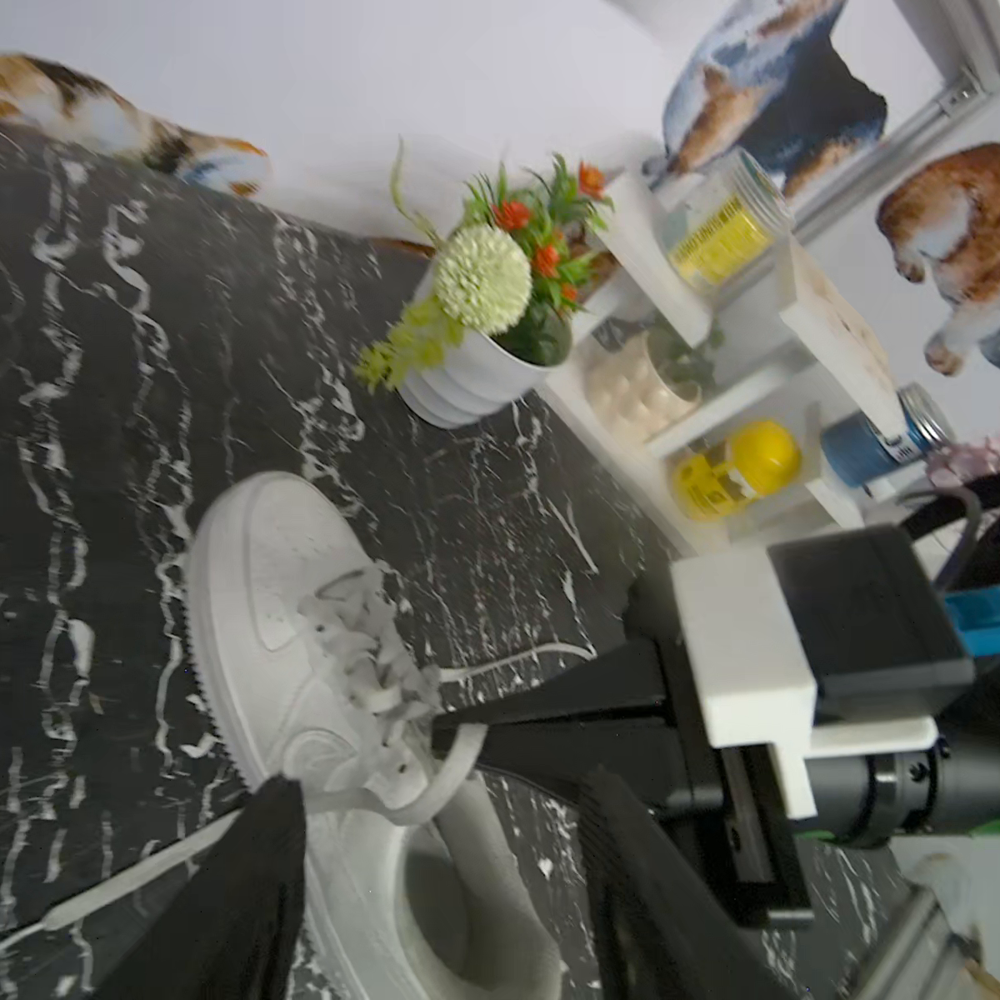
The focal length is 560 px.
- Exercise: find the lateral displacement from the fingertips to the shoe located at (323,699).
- Roughly 0.060 metres left.
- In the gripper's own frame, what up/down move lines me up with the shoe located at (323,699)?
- Move the gripper 0.120 metres down.
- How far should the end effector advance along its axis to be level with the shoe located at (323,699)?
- Something like 0.136 metres.
